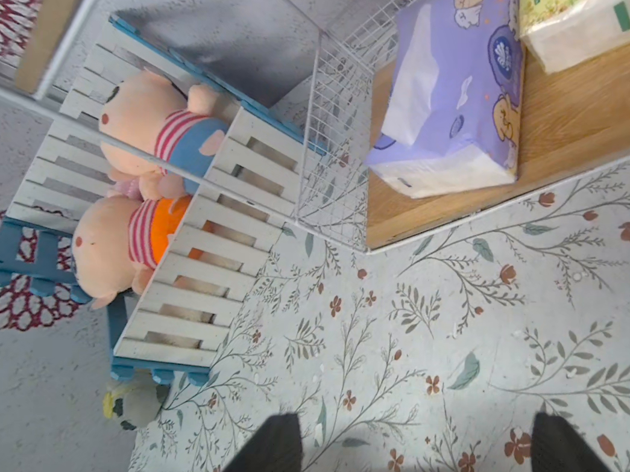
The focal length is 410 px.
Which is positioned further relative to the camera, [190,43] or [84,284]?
[190,43]

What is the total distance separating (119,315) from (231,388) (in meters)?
0.167

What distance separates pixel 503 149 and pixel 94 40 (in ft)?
2.053

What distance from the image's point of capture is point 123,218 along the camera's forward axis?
536 millimetres

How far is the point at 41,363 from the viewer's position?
0.699 m

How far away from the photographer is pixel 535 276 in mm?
234

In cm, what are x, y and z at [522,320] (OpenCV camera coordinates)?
(13.0, 5.0, 23.4)

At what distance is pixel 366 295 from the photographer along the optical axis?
0.356 metres

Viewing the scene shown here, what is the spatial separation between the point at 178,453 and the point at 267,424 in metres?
0.502

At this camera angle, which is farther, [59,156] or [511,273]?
[59,156]

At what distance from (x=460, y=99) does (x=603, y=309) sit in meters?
0.144

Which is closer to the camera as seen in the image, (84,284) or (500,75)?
(500,75)

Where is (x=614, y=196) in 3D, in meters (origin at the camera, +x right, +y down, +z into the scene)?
(0.179, -0.022, 0.207)

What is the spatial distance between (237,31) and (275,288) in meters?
0.337

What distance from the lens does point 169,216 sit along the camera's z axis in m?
0.502

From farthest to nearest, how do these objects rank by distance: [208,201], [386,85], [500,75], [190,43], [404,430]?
[190,43]
[208,201]
[386,85]
[404,430]
[500,75]

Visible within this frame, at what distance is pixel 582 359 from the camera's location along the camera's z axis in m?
0.200

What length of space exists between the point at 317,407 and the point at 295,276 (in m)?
0.135

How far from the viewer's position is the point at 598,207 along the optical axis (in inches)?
8.36

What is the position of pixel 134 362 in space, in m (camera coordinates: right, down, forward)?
(-0.181, 0.122, 0.497)

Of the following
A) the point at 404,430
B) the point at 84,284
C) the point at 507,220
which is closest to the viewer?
the point at 507,220

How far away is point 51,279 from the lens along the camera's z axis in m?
0.568

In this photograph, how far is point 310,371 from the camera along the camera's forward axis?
38.6cm
